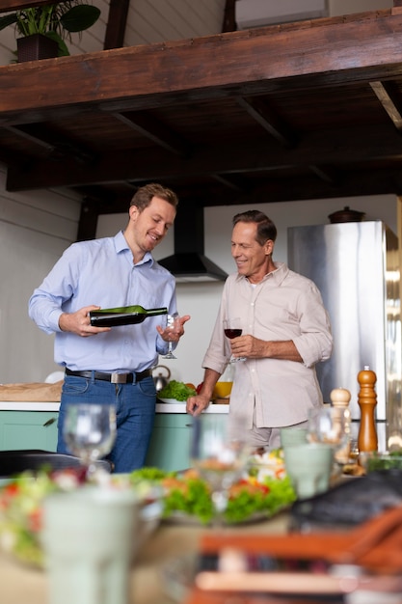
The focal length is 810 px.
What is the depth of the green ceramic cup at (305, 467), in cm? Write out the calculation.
Opposite edges: (306, 443), (306, 498)
Physical size ≈ 9.7 cm
Size in pixels = 498 - 443 = 55 px
Depth = focal length · physical size / size in pixels = 810 · 9.7 / 55 = 142.9 cm
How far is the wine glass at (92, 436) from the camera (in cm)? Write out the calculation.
Opposite edges: (86, 404), (86, 478)
Physical size ≈ 11.1 cm
Size in pixels = 478 - 404 = 74 px
Depth = focal length · physical size / size in pixels = 810 · 11.1 / 74 = 121.5 cm
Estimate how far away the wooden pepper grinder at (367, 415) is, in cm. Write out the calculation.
Opposite edges: (367, 367), (367, 452)
Physical size ≈ 24.3 cm
Size in pixels = 452 - 367 = 85 px
Depth = focal length · physical size / size in pixels = 810 · 24.3 / 85 = 231.6 cm
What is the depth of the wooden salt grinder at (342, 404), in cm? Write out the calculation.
Opposite edges: (340, 388), (342, 464)
Physical size ≈ 22.2 cm
Size in pixels = √((342 - 340)² + (464 - 388)²) = 76 px
Depth = focal length · physical size / size in pixels = 810 · 22.2 / 76 = 236.6 cm
